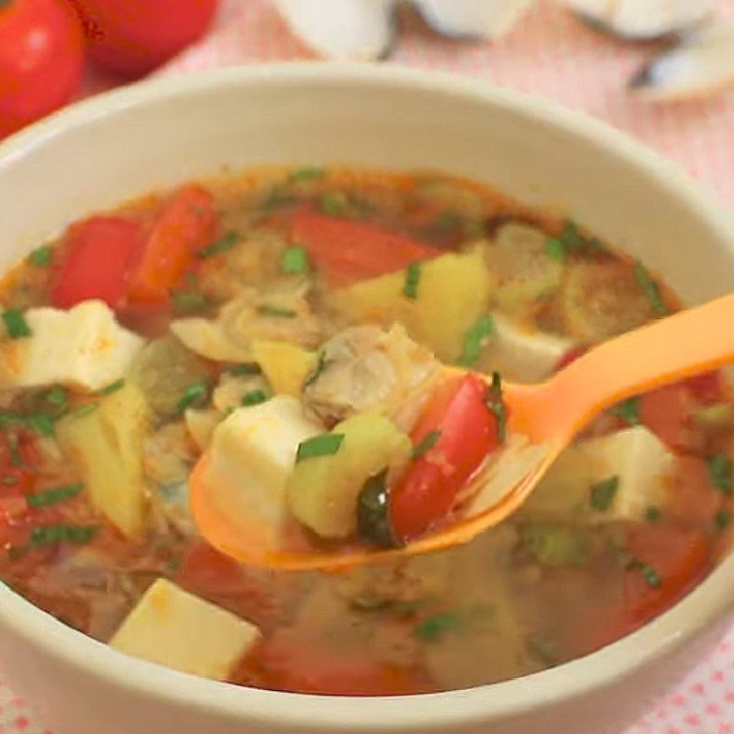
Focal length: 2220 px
**Question:** Which is nearer to the camera, would you say: the white tofu piece located at (x=257, y=465) or the pineapple chunk located at (x=432, y=304)?
A: the white tofu piece B: the pineapple chunk
**Answer:** A

**Question:** depth from camera for the green herb garnish located at (x=497, y=405)
A: 16 inches B: 11 inches
**Answer:** A

